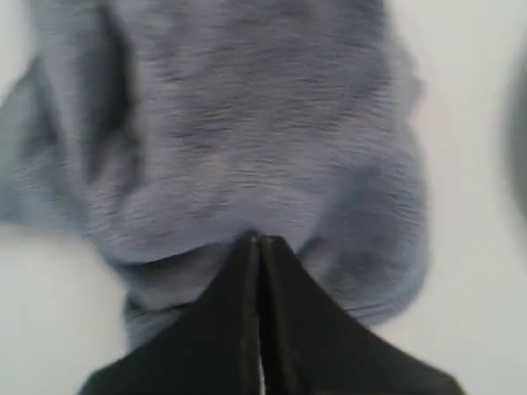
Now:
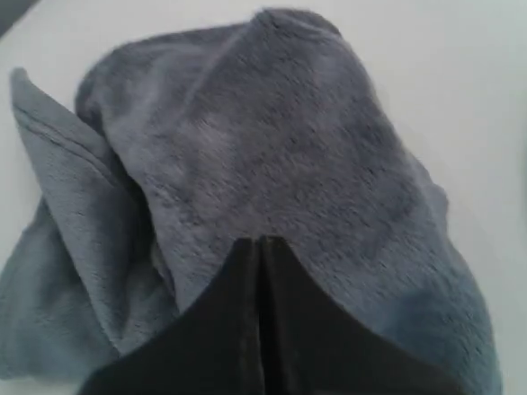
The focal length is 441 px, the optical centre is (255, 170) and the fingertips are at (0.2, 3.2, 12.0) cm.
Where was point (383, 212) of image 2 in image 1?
[350, 87]
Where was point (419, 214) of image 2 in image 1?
[385, 93]
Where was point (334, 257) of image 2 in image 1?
[293, 126]
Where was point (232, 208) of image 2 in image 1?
[210, 68]
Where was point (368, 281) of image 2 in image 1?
[319, 152]
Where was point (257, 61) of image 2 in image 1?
out of view
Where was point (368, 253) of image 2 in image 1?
[325, 125]
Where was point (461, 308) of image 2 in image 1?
[402, 188]
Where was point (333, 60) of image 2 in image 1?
out of view
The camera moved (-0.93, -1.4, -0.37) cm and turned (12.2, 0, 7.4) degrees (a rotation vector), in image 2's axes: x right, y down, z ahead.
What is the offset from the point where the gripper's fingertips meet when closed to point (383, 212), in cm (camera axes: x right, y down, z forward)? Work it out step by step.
Same point in image 1: (350, 87)
Lens distortion: small
Without the rotation = (350, 87) rotated by (-12.2, 0, -7.4) degrees = (343, 170)
Parallax in y = 170 - 212 = -42 px
Pixels from centre = 170 - 170 = 0 px
Depth = (focal length · move down - pixels from centre · move ahead) / parallax = (441 · (-1.4) - 0 · (-0.37)) / (-42) = (-617.4 - 0) / (-42) = -617.4 / (-42) = 14.7 cm
Right of the camera = (x - centre x) · depth / focal length = (383 - 255) · 14.7 / 441 = 4.3 cm
Down from the camera = (y - centre y) · depth / focal length = (212 - 170) · 14.7 / 441 = 1.4 cm
Offset = (right, down, depth) - fingertips = (4.3, 1.4, 14.7) - (0.2, 3.2, 12.0) = (4.1, -1.8, 2.7) cm
Would the fingertips close on that exact spot? no
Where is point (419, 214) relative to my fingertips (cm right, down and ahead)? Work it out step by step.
Same point in image 1: (385, 93)
Lens distortion: small
Without the rotation = (385, 93) rotated by (-12.2, 0, -7.4) degrees = (378, 172)
Parallax in y = 172 - 214 = -42 px
Pixels from centre = 172 - 170 = 2 px
Depth = (focal length · move down - pixels from centre · move ahead) / parallax = (441 · (-1.4) - 2 · (-0.37)) / (-42) = (-617.4 - (-0.74)) / (-42) = -616.66 / (-42) = 14.7 cm
Right of the camera = (x - centre x) · depth / focal length = (419 - 255) · 14.7 / 441 = 5.5 cm
Down from the camera = (y - centre y) · depth / focal length = (214 - 170) · 14.7 / 441 = 1.5 cm
Offset = (right, down, depth) - fingertips = (5.5, 1.5, 14.7) - (0.2, 3.2, 12.0) = (5.3, -1.7, 2.7) cm
Would the fingertips close on that exact spot? no
